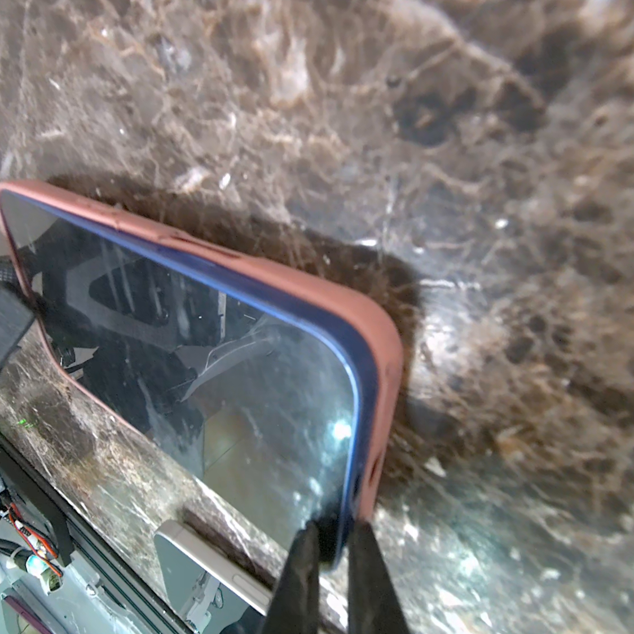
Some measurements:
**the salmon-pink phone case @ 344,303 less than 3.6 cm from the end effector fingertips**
no

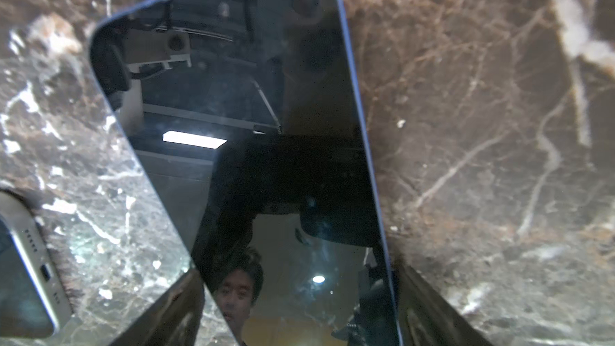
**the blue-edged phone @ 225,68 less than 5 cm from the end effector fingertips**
no

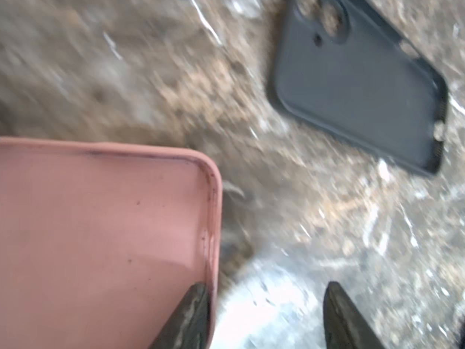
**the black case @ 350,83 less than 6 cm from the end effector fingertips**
no

